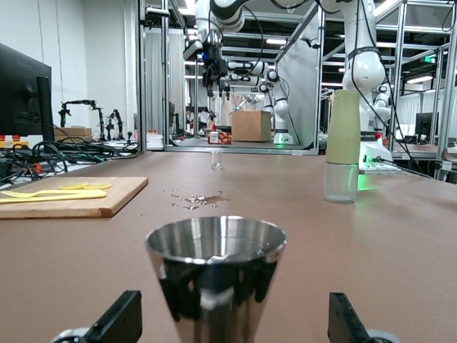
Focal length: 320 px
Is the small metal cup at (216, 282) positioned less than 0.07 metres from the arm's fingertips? Yes
